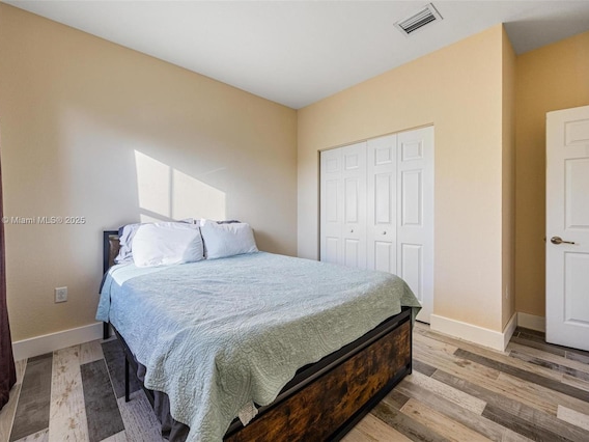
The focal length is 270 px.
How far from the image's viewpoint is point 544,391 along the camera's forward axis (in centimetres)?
176

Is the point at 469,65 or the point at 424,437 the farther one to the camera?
the point at 469,65

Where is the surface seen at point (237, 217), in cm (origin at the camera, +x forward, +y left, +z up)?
(335, 72, 5)

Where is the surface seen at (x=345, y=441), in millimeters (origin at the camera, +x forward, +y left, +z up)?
(1347, -252, -1100)

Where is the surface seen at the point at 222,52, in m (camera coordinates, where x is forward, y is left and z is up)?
(2.58, 0.71, 1.65)

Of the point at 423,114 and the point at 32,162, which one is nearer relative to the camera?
the point at 32,162

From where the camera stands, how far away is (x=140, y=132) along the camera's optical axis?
2552 mm

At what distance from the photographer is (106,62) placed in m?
2.38

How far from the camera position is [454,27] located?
7.65ft

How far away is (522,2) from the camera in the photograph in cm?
207

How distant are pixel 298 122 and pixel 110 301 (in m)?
3.35

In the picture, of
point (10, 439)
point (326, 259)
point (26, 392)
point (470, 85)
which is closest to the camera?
point (10, 439)

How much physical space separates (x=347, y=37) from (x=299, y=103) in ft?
4.89

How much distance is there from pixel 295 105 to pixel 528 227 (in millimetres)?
3140

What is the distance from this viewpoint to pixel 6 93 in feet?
6.31

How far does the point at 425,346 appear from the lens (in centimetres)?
238

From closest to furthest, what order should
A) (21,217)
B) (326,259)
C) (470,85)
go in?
(21,217) → (470,85) → (326,259)

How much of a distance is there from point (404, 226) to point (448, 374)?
4.83 ft

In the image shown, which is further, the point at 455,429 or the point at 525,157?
the point at 525,157

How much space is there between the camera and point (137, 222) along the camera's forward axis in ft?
8.36

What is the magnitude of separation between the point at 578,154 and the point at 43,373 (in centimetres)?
445

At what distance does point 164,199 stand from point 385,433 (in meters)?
2.59

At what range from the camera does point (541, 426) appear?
58.0 inches
